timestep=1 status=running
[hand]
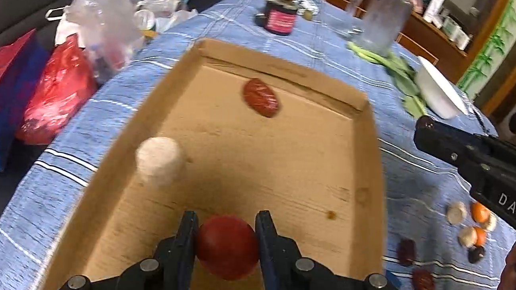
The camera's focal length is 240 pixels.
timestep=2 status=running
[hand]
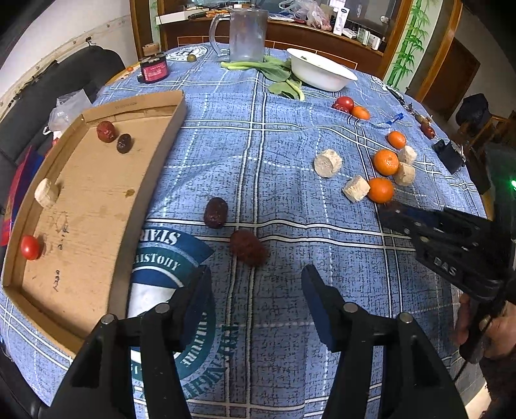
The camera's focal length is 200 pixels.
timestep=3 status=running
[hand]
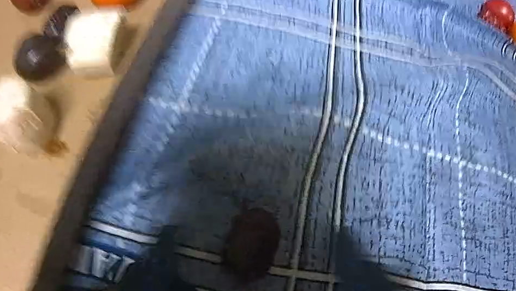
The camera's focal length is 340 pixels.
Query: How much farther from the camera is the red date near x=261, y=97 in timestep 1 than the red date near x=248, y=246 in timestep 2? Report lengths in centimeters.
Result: 8.6 cm
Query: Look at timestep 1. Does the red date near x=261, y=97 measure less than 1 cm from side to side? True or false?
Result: false
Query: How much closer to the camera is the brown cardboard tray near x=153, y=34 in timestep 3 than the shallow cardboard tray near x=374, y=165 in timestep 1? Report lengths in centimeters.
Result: 5.7 cm
